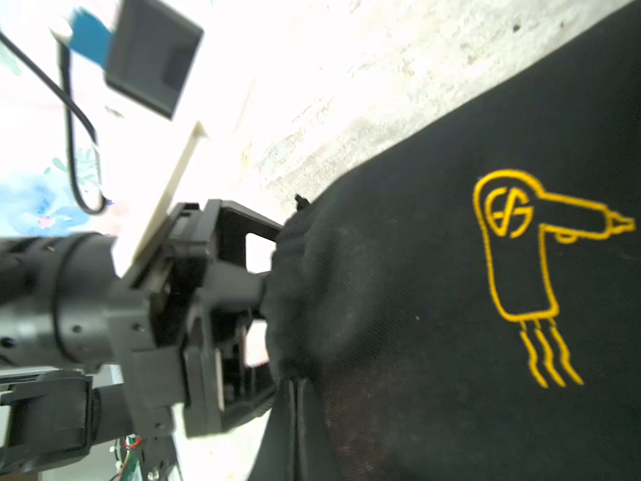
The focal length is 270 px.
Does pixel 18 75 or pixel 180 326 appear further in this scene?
pixel 18 75

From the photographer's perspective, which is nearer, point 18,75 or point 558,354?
point 558,354

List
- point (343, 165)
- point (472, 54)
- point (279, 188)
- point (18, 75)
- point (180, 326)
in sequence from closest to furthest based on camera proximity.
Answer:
point (180, 326) → point (472, 54) → point (343, 165) → point (279, 188) → point (18, 75)

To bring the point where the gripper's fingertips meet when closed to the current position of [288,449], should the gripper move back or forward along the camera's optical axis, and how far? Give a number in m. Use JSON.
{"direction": "back", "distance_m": 0.031}

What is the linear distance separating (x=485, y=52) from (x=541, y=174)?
0.111m

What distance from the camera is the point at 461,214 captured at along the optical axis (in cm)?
12.1

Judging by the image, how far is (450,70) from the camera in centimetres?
19.2

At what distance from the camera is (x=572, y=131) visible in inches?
4.56

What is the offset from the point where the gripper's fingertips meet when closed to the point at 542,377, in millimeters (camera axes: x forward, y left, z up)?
(11, -88, 4)

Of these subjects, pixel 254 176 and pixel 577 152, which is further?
pixel 254 176

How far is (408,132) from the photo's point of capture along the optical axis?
0.202 m

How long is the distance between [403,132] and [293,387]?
0.595 feet

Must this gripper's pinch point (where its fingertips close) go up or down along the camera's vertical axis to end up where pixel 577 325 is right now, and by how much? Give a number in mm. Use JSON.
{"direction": "up", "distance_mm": 22}

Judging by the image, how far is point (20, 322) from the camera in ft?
0.317

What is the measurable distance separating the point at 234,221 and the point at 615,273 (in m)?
0.170

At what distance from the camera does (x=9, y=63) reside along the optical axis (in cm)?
33.5

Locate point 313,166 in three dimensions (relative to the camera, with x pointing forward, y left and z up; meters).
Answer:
(0.250, 0.008, 0.064)

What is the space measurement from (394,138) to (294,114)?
0.395ft

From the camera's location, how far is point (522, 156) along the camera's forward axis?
0.390 feet

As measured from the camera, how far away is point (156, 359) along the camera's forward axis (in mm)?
96

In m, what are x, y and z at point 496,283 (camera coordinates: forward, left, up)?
(0.115, -0.071, -0.016)

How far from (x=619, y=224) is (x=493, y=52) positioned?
12.8 cm

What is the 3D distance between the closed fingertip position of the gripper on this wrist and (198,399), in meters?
0.045

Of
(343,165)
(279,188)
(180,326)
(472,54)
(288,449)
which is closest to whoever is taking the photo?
(288,449)

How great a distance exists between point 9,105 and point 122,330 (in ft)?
1.669

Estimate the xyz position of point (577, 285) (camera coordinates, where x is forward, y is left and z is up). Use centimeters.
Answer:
(10.8, -9.4, -1.6)

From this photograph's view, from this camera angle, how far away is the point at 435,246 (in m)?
0.120
